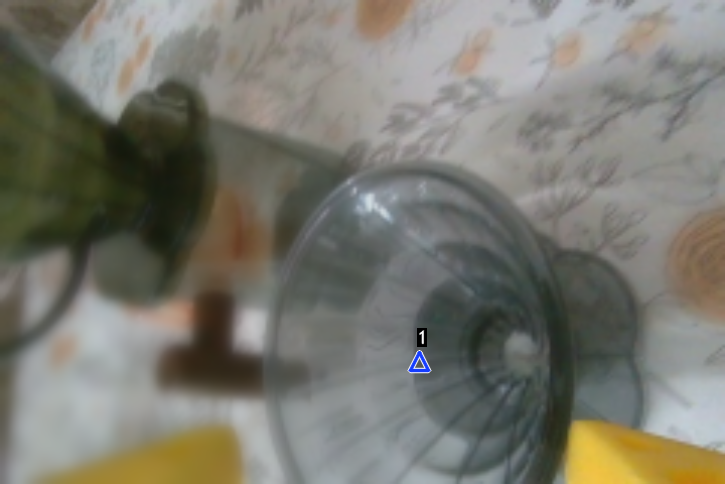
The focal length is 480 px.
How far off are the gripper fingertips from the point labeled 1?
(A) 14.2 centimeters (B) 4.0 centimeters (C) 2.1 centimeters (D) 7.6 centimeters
D

